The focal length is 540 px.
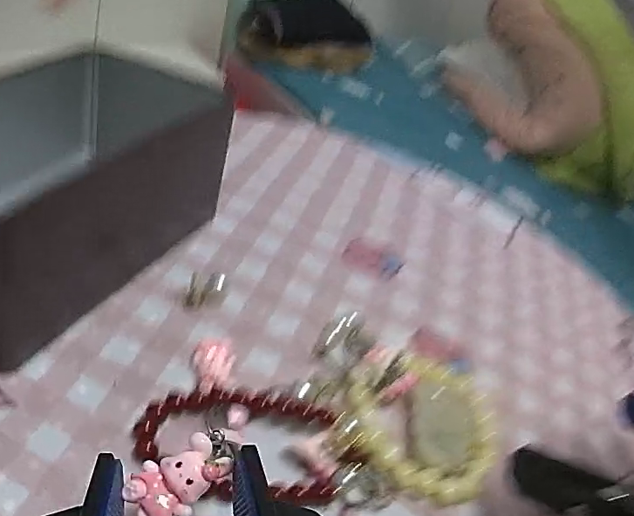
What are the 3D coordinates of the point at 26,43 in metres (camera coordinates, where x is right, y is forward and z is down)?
(-0.752, 1.260, -0.631)

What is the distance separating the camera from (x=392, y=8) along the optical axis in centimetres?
176.0

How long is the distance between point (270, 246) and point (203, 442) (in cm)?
12.0

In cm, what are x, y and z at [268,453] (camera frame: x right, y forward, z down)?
(-1.5, 17.6, 6.7)

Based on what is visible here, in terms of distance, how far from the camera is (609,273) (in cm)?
109.0

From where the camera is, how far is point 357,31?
4.735 feet

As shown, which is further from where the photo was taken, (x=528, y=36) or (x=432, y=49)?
(x=432, y=49)

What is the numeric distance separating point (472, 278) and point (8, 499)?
26.0 cm

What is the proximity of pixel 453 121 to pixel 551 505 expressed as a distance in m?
1.420

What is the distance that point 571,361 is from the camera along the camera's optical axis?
0.280m

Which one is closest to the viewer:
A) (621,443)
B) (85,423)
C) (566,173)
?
(85,423)

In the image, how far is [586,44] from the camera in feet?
4.276

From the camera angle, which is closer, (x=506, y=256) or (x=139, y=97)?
(x=139, y=97)

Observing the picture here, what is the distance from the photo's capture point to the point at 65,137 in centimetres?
26.9

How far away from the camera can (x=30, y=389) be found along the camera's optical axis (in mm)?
165

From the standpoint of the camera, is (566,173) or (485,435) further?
(566,173)

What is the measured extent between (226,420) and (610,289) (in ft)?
3.567

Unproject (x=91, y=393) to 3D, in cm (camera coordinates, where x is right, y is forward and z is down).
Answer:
(-7.8, 17.2, 4.7)

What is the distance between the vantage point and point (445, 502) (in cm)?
18.3

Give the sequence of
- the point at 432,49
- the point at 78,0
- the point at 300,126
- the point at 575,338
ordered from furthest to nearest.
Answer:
the point at 432,49 > the point at 78,0 > the point at 300,126 > the point at 575,338

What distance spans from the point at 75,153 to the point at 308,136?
16.7 centimetres

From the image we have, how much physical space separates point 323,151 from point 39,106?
0.194 metres

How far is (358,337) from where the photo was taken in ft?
0.778
